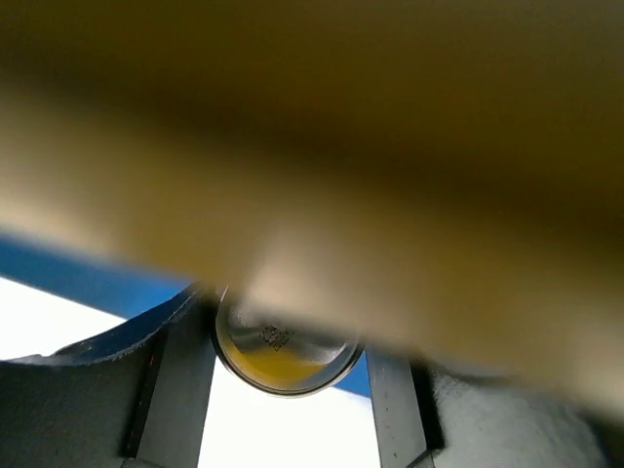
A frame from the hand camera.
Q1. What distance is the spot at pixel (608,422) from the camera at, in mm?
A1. The camera is 30 millimeters from the spot at pixel (608,422).

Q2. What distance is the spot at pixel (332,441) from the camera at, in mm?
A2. The camera is 248 millimeters from the spot at pixel (332,441).

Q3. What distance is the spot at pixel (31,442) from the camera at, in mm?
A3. The camera is 35 millimeters from the spot at pixel (31,442).

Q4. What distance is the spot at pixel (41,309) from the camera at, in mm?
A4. The camera is 271 millimeters from the spot at pixel (41,309).

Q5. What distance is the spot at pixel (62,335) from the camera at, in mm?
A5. The camera is 265 millimeters from the spot at pixel (62,335).

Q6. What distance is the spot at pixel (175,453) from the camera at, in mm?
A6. The camera is 67 millimeters from the spot at pixel (175,453).

